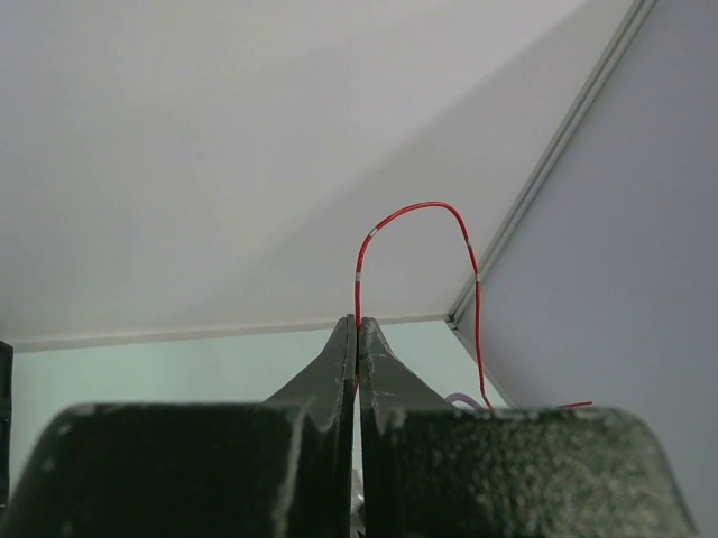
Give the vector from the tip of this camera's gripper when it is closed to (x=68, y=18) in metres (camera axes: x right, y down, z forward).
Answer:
(-0.330, -0.305, 0.341)

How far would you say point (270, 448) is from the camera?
33mm

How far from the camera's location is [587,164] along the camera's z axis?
913 millimetres

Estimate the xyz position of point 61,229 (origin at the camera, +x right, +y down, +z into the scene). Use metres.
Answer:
(-0.443, -0.064, 0.637)

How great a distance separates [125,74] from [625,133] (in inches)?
34.06

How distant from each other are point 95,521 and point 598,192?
3.333ft

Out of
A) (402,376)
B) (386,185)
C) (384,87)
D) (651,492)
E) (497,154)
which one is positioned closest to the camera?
(651,492)

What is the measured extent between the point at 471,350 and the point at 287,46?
84.4 centimetres

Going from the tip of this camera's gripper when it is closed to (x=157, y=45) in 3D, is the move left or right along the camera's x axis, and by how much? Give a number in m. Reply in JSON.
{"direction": "left", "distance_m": 0.254}

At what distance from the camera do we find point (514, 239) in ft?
3.506

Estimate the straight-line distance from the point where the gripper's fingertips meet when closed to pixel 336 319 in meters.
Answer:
0.896

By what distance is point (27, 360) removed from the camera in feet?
2.300

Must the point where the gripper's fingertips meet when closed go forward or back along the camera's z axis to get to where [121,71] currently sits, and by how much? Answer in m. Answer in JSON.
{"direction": "forward", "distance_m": 0.393}

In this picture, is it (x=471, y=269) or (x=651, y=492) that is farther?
(x=471, y=269)

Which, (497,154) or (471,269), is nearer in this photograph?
(497,154)

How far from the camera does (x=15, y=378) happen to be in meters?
0.672

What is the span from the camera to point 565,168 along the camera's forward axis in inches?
37.49

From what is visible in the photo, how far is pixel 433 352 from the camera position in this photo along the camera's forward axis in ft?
3.495

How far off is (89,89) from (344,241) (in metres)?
0.493

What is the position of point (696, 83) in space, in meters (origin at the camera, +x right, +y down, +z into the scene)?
(0.571, -0.324, 0.744)

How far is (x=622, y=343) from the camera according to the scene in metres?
0.860

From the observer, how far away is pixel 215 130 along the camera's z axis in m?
0.639

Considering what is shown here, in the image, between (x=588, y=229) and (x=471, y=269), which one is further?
(x=471, y=269)

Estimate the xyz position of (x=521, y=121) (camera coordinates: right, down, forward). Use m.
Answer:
(0.318, -0.304, 0.878)

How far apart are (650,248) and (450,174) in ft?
1.309

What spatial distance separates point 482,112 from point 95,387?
32.63 inches

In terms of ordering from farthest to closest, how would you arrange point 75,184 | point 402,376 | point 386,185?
1. point 386,185
2. point 75,184
3. point 402,376
